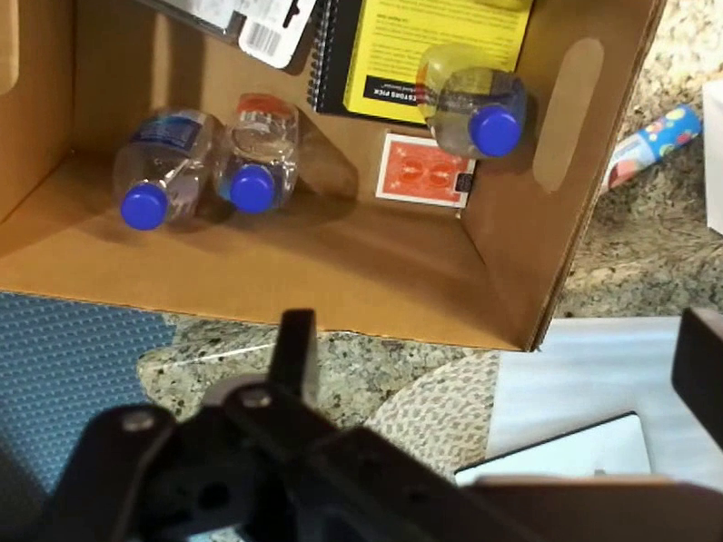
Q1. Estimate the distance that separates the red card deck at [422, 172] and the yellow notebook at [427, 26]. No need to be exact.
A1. ~0.14 metres

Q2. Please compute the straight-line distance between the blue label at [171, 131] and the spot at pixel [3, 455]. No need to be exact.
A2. They're about 1.69 metres apart.

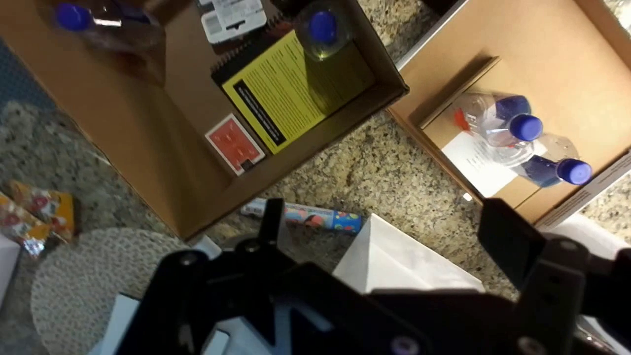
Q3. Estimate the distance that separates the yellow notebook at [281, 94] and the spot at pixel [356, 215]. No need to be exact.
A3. ~0.26 metres

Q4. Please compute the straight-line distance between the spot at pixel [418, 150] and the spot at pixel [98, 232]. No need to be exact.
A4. They're about 0.56 metres apart.

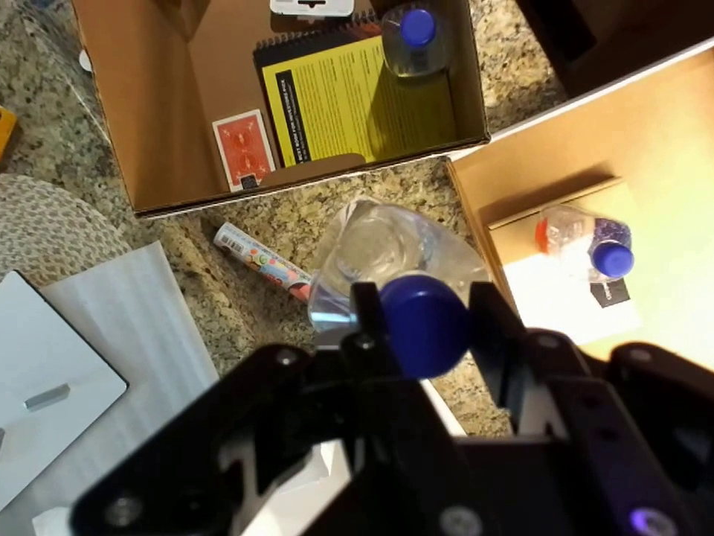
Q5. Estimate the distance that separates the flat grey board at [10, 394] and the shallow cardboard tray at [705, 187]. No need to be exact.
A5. ~0.89 metres

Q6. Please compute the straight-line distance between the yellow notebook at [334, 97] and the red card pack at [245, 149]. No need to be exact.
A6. They're about 0.13 metres apart.

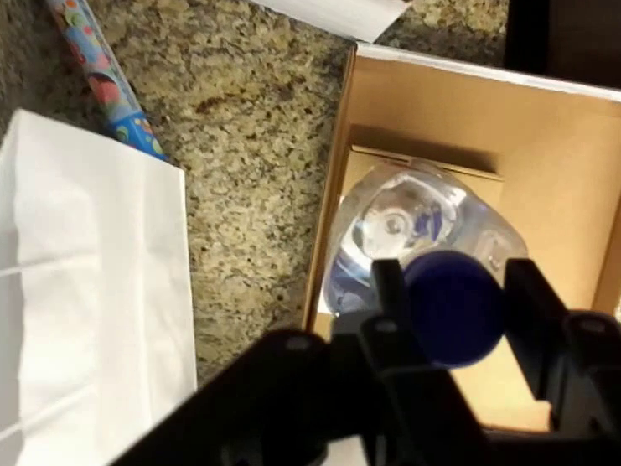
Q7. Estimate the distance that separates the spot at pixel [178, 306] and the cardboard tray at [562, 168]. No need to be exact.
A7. ~0.42 metres

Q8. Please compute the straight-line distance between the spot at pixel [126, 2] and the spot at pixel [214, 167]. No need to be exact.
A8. They're about 0.18 metres apart.

